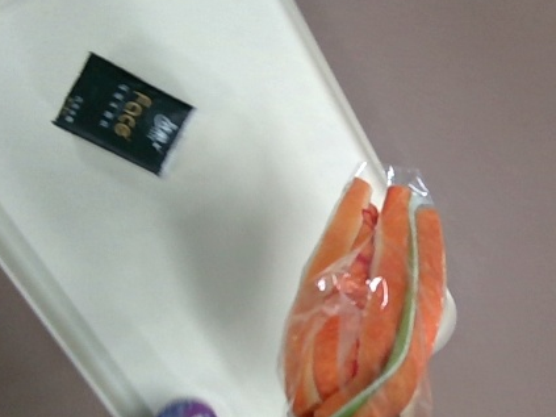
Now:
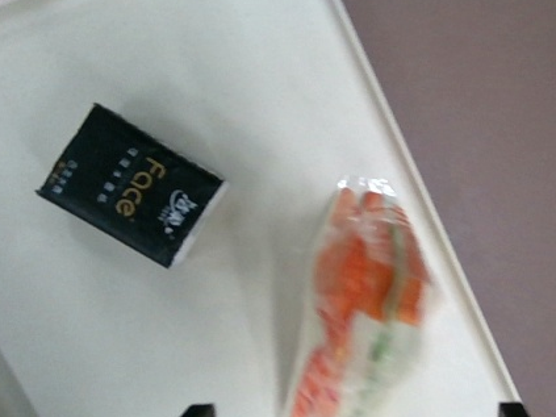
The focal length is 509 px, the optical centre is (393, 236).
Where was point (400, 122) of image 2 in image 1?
[326, 57]
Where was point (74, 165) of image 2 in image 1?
[80, 99]
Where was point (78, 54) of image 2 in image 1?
[70, 15]
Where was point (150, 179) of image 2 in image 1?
[139, 108]
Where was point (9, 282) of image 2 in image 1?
[36, 195]
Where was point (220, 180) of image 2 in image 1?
[190, 106]
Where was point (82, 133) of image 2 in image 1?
[84, 75]
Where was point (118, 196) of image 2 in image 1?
[116, 121]
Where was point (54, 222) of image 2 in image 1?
[66, 148]
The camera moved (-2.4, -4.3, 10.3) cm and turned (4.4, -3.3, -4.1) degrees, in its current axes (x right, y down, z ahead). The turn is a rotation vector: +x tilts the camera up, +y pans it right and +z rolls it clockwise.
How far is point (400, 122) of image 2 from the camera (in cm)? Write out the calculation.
Match in image 1: (326, 57)
Lens distortion: small
Corrected for the turn = (326, 57) rotated by (-4.4, 3.3, 4.1) degrees = (368, 97)
Parallax in x = 368 - 400 = -32 px
Pixels from centre = 368 - 393 = -25 px
Depth = (focal length * move right - pixels from centre * move ahead) / parallax = (509 * (-2.4) - (-25) * 10.3) / (-32) = (-1221.6 - (-257.5)) / (-32) = -964.1 / (-32) = 30.1 cm
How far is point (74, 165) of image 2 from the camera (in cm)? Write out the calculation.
Match in image 1: (80, 99)
Lens distortion: small
Corrected for the turn = (80, 99) rotated by (-4.4, 3.3, 4.1) degrees = (133, 124)
Parallax in x = 133 - 74 = 59 px
Pixels from centre = 133 - 393 = -260 px
Depth = (focal length * move right - pixels from centre * move ahead) / parallax = (509 * (-2.4) - (-260) * 10.3) / 59 = (-1221.6 - (-2678)) / 59 = 1456.4 / 59 = 24.7 cm
